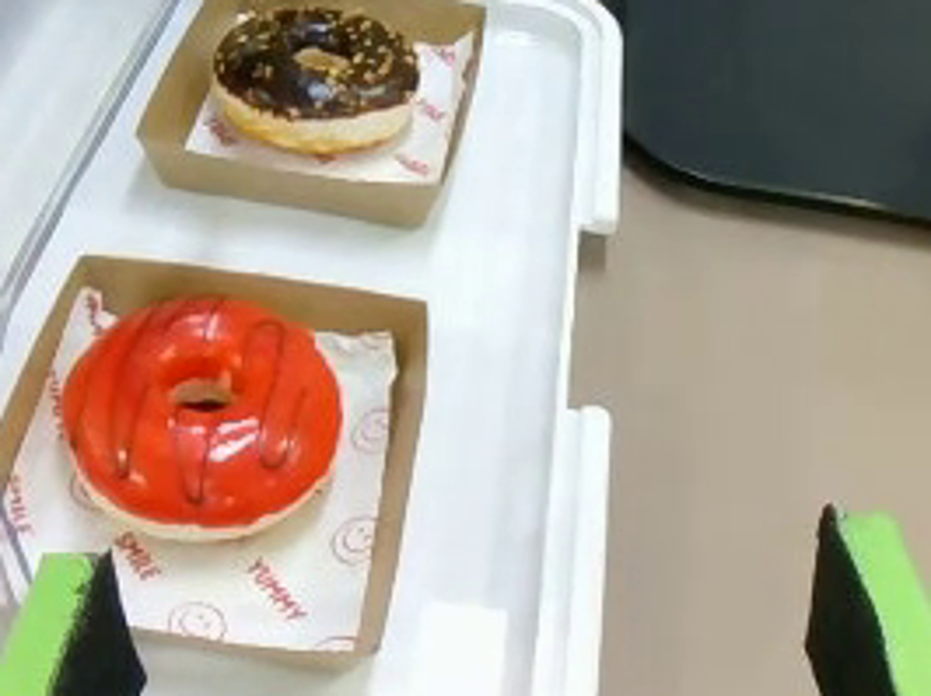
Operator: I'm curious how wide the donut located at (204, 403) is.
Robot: Roughly 3.6 inches.
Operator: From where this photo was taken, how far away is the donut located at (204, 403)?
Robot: Roughly 16.3 inches.
